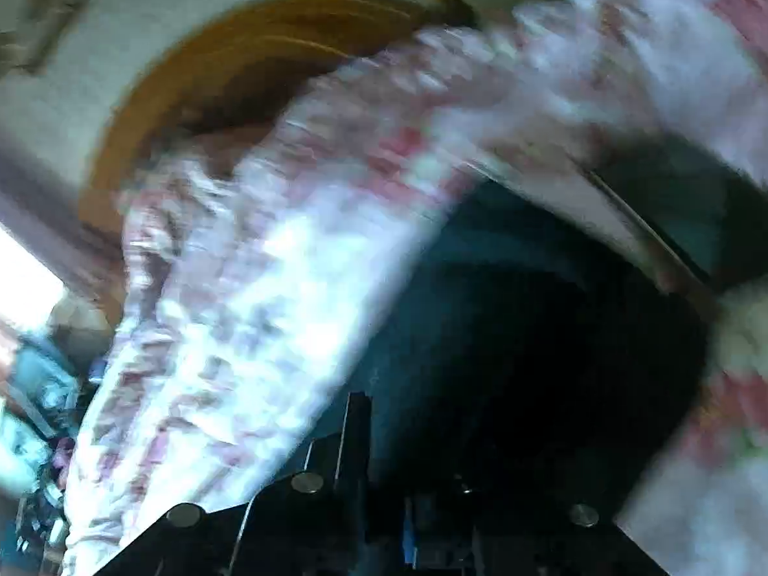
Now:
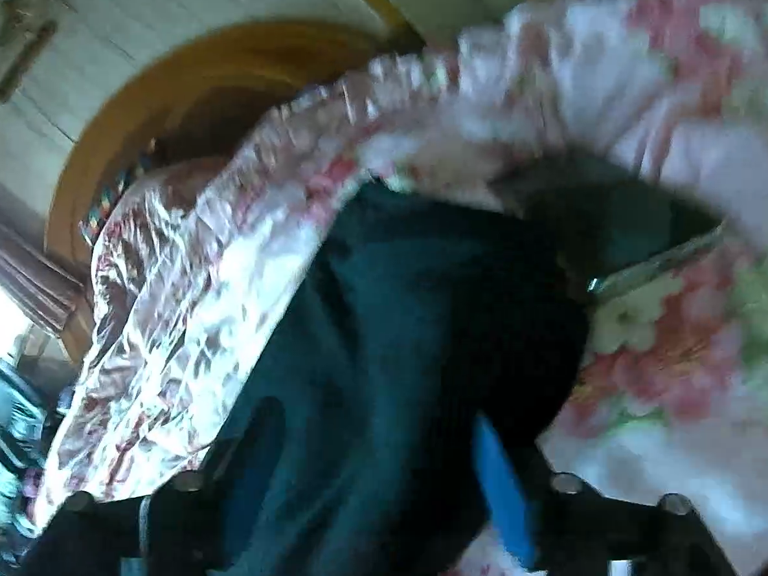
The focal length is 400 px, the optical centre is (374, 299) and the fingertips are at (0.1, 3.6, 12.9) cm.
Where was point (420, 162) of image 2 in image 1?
[502, 139]
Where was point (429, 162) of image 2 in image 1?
[512, 140]
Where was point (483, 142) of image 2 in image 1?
[569, 122]
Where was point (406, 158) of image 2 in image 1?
[485, 134]
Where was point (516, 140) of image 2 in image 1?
[605, 124]
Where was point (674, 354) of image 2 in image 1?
out of view
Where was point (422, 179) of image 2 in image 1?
[507, 158]
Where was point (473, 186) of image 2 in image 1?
[566, 169]
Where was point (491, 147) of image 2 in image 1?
[579, 129]
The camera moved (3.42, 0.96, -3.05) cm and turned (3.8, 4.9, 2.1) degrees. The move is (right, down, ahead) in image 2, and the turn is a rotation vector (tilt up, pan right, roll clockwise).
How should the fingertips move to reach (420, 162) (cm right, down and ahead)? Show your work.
Same point in image 1: (502, 139)
Lens distortion: too large to triangulate
Depth ≈ 31.9 cm
Right of the camera ≈ 3.8 cm
Down from the camera ≈ -11.5 cm
Offset = (right, down, depth) - fingertips = (3.8, -11.5, 31.9) - (0.1, 3.6, 12.9) = (3.7, -15.1, 19.0) cm
Between the fingers? no
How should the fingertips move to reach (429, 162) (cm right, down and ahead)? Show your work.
Same point in image 1: (512, 140)
Lens distortion: too large to triangulate
Depth ≈ 31.5 cm
Right of the camera ≈ 4.5 cm
Down from the camera ≈ -11.4 cm
Offset = (right, down, depth) - fingertips = (4.5, -11.4, 31.5) - (0.1, 3.6, 12.9) = (4.4, -15.0, 18.6) cm
Between the fingers? no
